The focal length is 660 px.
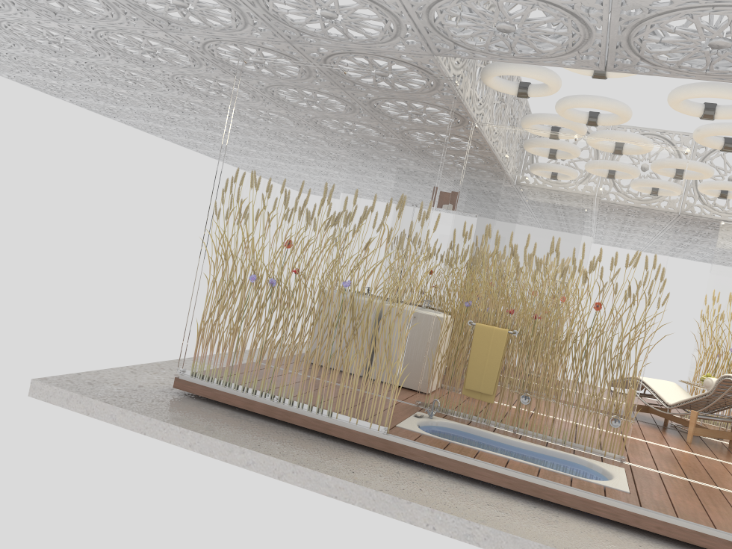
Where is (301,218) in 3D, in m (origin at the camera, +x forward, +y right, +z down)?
(5.05, -0.49, -0.43)

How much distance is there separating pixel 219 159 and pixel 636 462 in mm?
4230

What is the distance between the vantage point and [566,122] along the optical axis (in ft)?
22.8

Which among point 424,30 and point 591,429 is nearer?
point 424,30

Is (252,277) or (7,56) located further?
(7,56)

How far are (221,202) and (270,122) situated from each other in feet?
2.45

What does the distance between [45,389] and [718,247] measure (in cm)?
798

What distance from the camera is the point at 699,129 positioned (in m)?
6.34

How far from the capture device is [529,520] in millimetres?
4103

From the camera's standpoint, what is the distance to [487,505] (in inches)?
166

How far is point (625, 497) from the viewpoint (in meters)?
4.44

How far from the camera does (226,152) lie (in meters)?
5.28

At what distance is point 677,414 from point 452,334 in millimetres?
3028

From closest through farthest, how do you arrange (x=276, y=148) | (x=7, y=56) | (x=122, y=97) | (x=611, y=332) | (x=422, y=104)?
(x=422, y=104) → (x=276, y=148) → (x=611, y=332) → (x=7, y=56) → (x=122, y=97)

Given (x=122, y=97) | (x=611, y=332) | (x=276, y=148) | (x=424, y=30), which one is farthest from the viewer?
(x=122, y=97)

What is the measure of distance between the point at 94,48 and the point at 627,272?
5666mm

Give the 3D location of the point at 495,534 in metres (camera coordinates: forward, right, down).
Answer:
(3.84, 0.75, 1.50)

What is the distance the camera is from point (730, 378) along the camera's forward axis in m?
6.65

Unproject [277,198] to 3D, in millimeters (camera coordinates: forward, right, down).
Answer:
(5120, -686, -590)

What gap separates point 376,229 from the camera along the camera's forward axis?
4.86 m

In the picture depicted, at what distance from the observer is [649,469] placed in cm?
540

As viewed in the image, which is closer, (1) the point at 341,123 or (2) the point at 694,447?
(1) the point at 341,123

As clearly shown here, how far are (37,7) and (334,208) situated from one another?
3.28m
